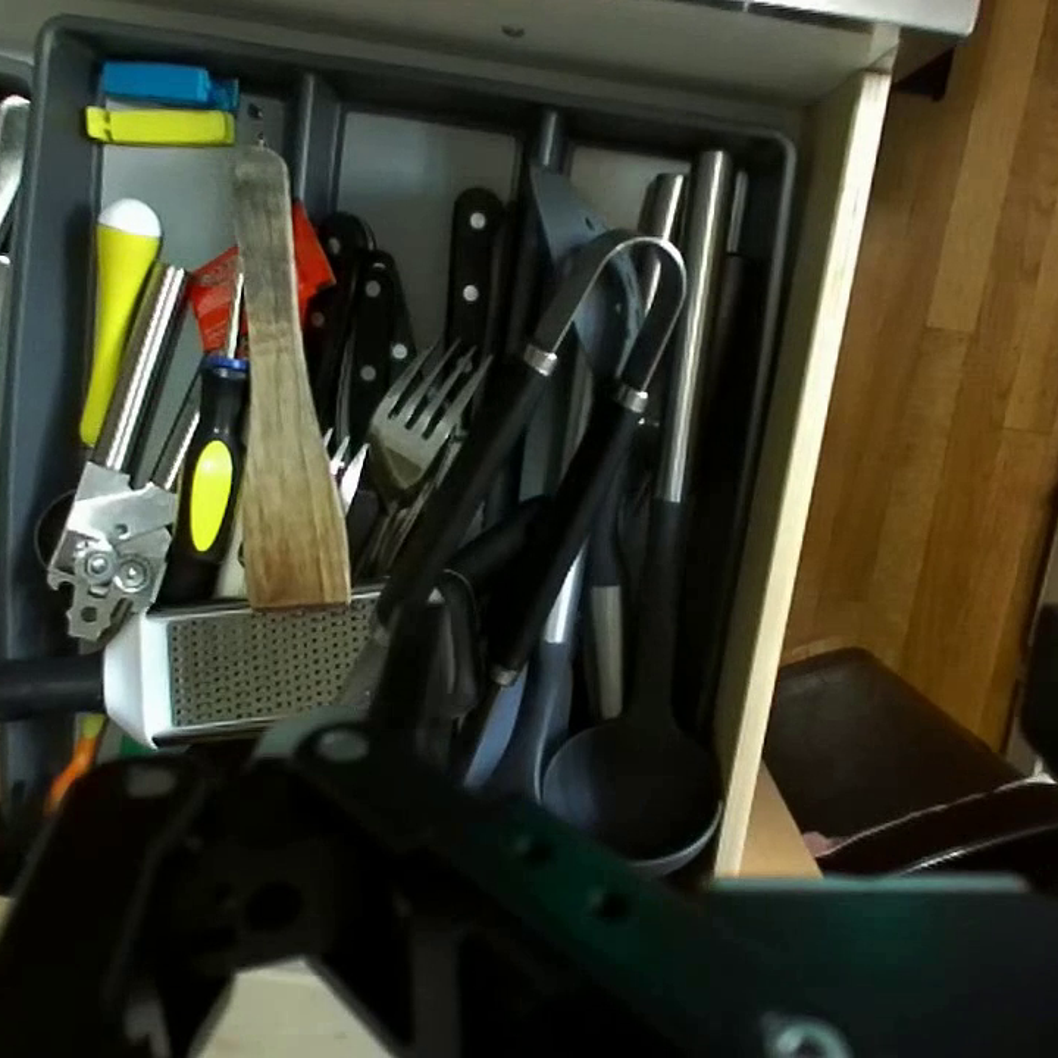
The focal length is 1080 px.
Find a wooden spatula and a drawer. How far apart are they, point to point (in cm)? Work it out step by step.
Wooden spatula: at (296, 560), depth: about 49.7 cm
Drawer: at (661, 100), depth: about 48.6 cm
Difference in the image plane: about 26.7 cm
Depth difference = 49.7 - 48.6 = 1.1 cm
Straight-line distance = sqrt(difference in the image plane^2 + depth difference^2) = sqrt(26.7^2 + 1.1^2) = 26.7 cm
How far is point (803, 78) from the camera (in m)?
0.450
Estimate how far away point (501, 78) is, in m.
0.479
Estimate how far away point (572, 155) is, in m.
0.504
